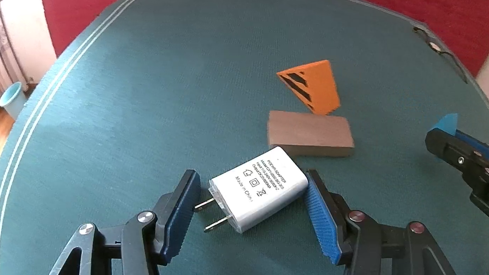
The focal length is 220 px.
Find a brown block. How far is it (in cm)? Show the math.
Location: (310, 132)
Opposite edges: (309, 156), (312, 113)
Size in the image = √((312 - 309)² + (156 - 113)²) = 43 px
True size ≈ 3.0 cm
Depth = focal length · true size / size in the image = 220 · 3.0 / 43 = 15.3 cm
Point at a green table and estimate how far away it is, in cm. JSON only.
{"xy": [167, 81], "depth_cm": 17.9}
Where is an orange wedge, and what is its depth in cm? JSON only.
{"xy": [313, 86], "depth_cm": 16.5}
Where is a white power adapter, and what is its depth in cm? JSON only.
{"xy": [259, 188], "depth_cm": 10.1}
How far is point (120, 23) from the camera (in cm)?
24.7
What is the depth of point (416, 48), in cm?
30.6
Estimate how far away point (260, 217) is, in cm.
9.5
